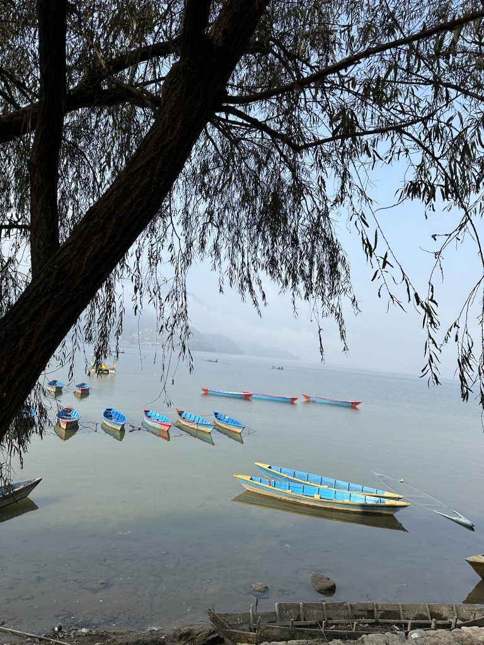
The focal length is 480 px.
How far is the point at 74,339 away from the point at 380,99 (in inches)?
91.0

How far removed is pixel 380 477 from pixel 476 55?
15.5 meters

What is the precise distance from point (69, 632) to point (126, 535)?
339cm

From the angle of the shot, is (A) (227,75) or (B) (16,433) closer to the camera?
(A) (227,75)

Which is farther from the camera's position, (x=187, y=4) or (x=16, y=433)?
(x=16, y=433)

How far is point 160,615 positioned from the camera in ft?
22.8

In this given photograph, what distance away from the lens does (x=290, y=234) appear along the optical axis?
131 inches

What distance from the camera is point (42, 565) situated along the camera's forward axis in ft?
26.9

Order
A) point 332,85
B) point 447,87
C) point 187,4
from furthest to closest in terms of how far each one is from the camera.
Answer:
point 332,85, point 447,87, point 187,4

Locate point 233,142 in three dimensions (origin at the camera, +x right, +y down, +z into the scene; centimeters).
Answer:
(-6, -122, 322)

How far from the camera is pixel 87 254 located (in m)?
1.62

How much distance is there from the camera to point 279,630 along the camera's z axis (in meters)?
5.67

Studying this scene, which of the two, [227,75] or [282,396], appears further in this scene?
[282,396]

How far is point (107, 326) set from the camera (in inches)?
115

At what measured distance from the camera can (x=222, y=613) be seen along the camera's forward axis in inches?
259

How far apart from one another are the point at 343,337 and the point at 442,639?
4.83 metres

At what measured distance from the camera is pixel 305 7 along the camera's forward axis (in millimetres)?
2857

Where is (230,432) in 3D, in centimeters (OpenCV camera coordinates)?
(-52, 486, 2114)

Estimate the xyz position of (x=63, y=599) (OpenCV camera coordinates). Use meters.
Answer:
(-2.66, 4.15, 7.16)

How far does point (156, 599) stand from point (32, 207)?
23.8ft

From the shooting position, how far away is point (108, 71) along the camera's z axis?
2.08 metres

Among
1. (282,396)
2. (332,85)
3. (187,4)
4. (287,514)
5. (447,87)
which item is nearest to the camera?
(187,4)

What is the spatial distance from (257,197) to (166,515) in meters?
9.31
